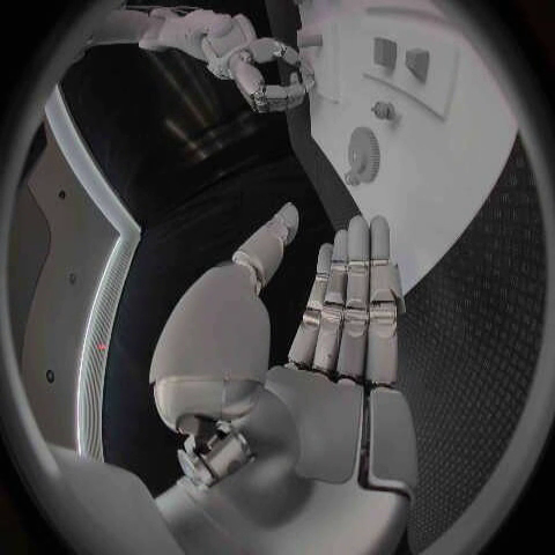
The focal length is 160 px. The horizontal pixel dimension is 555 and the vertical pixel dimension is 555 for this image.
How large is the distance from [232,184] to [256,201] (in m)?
0.539

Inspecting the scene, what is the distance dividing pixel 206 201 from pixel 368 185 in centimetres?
190.6

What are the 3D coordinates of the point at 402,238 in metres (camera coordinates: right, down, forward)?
(0.144, -0.036, 0.146)

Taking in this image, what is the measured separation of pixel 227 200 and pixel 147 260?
3.475 feet

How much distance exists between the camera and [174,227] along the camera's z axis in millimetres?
1563

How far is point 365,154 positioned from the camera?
6.06 inches

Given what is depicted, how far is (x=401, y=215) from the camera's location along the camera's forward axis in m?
0.139

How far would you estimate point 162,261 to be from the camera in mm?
1303

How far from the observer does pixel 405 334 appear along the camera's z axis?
177 mm

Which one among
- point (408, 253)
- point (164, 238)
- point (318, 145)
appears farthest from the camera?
point (164, 238)

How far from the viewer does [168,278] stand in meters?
1.181

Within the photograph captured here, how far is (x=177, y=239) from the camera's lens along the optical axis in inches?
56.01

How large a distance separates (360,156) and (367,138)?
0.076ft

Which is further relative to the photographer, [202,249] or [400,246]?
[202,249]

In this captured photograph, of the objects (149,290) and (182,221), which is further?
(182,221)

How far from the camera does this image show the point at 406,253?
14.5 cm

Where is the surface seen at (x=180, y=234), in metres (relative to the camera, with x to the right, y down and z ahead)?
(-1.056, -0.371, 1.455)
